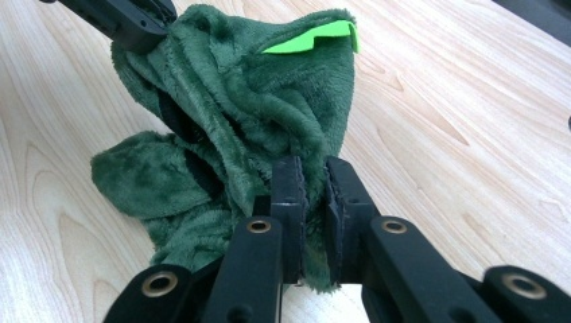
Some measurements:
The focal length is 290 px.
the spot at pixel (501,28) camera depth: 31.1 cm.
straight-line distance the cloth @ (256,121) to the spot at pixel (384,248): 7.4 cm.
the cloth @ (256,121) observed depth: 11.9 cm.
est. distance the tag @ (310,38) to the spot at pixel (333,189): 6.3 cm.
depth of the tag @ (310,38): 11.5 cm.
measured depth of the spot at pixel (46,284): 18.1 cm.
